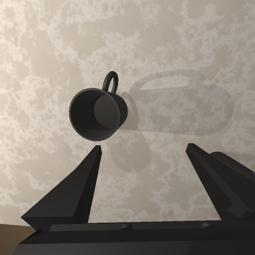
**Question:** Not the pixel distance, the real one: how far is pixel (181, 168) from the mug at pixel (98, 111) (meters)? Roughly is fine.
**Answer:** 0.25

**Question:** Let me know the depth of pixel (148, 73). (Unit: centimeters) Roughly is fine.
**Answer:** 25

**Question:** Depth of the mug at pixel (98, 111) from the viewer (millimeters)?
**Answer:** 275

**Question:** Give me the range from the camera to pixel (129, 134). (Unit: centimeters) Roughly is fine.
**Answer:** 28

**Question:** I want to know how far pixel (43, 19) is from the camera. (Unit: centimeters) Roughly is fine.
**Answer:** 25

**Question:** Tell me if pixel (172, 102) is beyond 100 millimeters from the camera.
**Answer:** Yes.

